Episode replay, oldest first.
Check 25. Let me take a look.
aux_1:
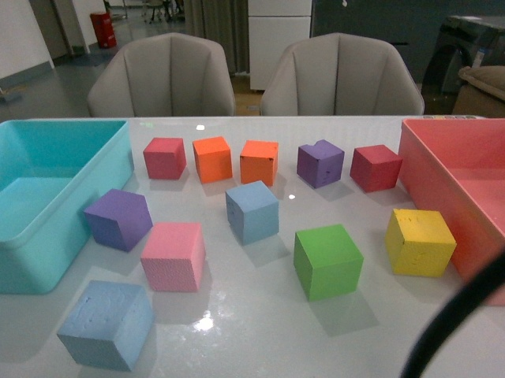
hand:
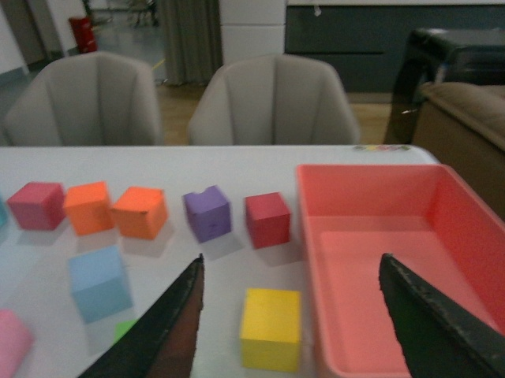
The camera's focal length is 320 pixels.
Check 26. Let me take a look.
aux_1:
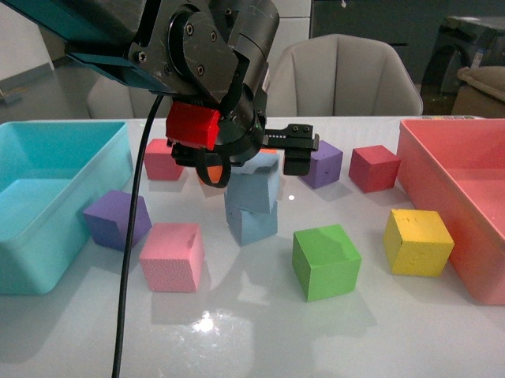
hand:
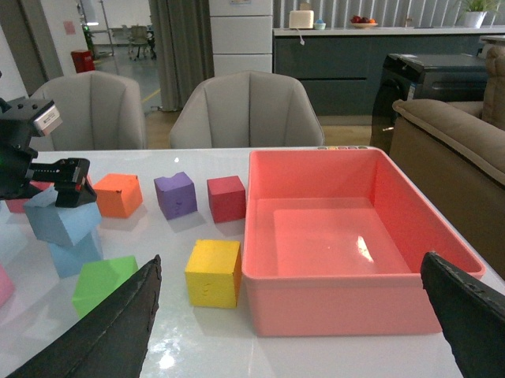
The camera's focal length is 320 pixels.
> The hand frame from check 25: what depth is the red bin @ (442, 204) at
50.1 centimetres.
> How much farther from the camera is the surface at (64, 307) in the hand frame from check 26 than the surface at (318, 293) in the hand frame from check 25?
11.7 centimetres.
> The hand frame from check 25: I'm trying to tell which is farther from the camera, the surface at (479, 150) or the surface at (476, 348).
The surface at (479, 150).
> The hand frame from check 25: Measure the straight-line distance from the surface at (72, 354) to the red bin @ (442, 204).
55.8 centimetres.
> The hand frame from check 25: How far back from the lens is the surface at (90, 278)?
36.8 centimetres.
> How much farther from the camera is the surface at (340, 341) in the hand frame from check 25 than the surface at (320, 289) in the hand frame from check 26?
5.2 centimetres.
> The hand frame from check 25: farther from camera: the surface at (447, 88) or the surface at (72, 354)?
The surface at (447, 88).
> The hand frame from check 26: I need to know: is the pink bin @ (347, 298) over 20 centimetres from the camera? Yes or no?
Yes.
